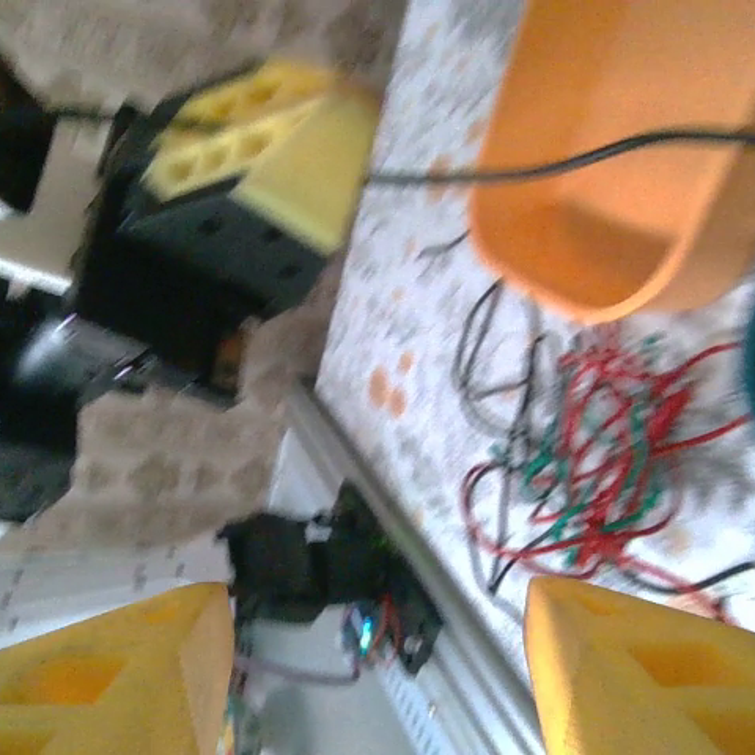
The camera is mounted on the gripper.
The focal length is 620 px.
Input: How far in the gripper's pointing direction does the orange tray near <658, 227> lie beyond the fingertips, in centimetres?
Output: About 25.6 cm.
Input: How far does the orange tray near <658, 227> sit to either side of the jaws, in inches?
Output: 6.0 in right, approximately.
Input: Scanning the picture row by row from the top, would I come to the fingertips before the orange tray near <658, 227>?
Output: No.
